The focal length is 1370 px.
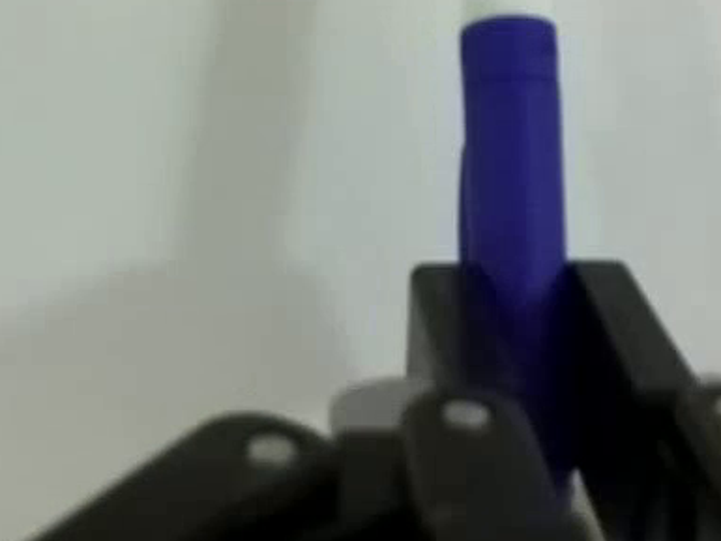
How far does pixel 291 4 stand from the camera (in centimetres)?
21.5

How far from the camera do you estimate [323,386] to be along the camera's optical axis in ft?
0.707

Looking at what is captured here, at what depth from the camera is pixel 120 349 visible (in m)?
0.216

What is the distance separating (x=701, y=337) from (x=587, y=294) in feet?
0.199

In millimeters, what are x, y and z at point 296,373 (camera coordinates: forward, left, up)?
(216, 10, -16)

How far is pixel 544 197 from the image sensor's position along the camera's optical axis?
16.2 cm

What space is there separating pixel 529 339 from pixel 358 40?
2.87 inches

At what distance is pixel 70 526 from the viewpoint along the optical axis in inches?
4.30

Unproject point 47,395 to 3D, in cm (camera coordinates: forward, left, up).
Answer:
(21.6, 5.0, -2.0)

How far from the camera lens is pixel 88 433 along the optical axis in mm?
216

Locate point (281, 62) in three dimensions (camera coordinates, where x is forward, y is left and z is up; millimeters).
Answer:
(215, 13, 33)

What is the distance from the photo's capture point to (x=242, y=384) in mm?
216

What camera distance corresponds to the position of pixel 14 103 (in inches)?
8.49

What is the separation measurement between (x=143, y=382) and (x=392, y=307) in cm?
4.1

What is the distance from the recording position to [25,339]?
0.216 m
